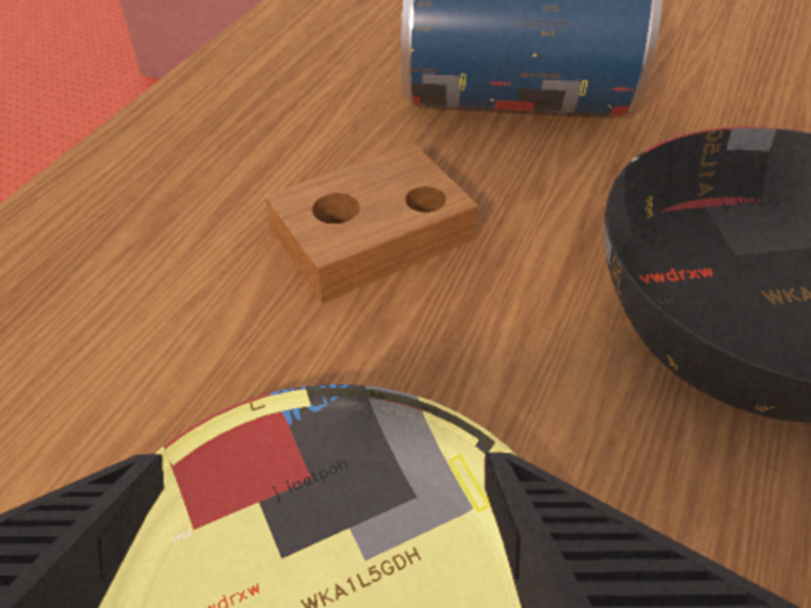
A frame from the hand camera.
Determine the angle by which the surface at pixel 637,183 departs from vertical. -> 15°
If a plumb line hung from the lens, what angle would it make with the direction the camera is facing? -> 43°
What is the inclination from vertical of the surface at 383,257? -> 0°
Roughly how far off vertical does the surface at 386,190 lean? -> 90°
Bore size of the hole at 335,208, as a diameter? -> 0.02 m
